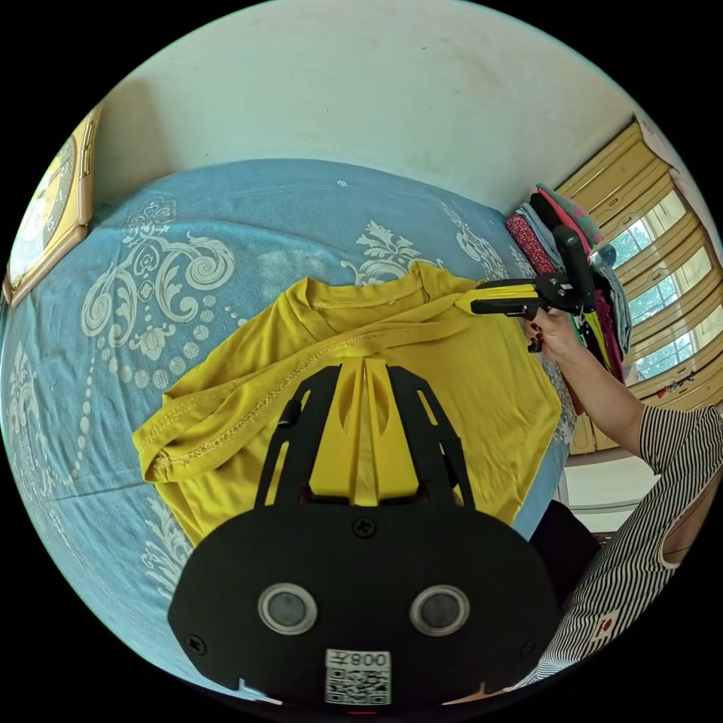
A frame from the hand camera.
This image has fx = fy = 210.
Measured from the camera, point (275, 301) is 11 inches away.
Measured from the camera, point (178, 370) is 8 inches away.
The camera is separated from point (321, 181) by 16 inches.
The distance from the camera to point (179, 302) is 9 inches.
